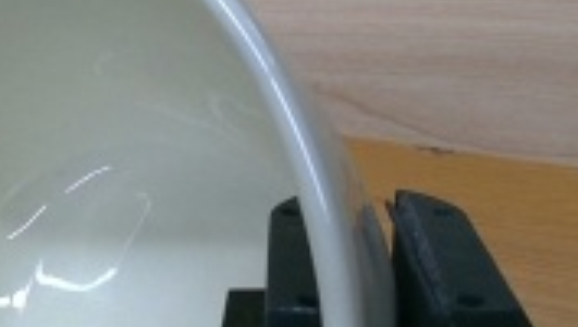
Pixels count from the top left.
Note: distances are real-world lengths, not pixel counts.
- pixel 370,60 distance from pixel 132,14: 0.075 meters
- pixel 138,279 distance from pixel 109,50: 0.054 meters
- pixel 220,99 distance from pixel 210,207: 0.028 meters
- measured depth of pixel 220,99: 0.155 meters
